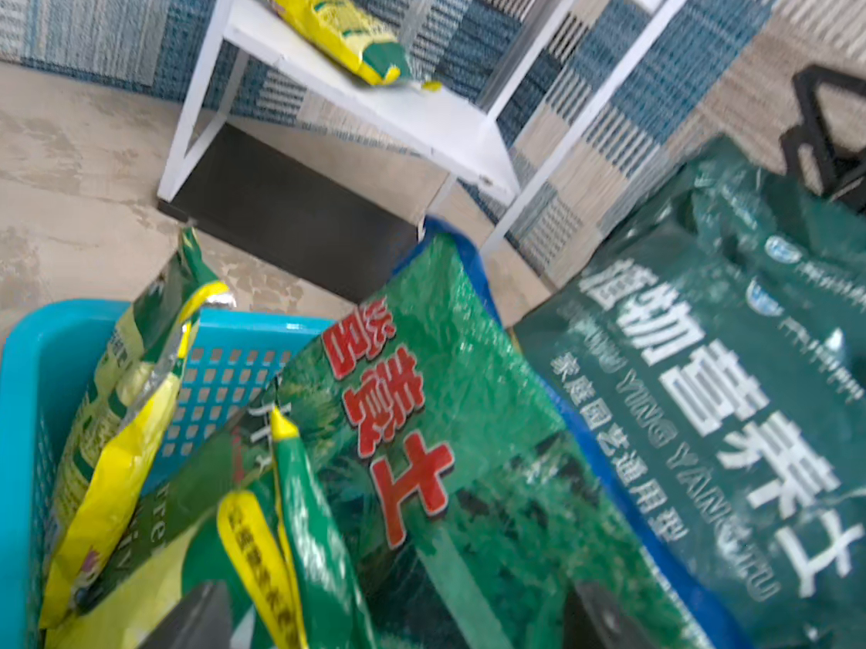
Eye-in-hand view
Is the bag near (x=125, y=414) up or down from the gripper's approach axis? For pointing at the bag near (x=125, y=414), the required vertical shift in the gripper's frame is down.
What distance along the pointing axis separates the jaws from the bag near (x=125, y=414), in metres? Around 0.091 m forward.
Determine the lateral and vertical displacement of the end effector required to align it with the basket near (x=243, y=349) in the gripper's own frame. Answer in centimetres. It's 9.0 cm to the left and 6.4 cm down in the gripper's frame.
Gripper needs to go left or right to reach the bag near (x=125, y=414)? Left for the bag near (x=125, y=414).
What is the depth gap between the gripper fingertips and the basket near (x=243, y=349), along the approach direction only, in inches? The basket near (x=243, y=349): 7.6 in.
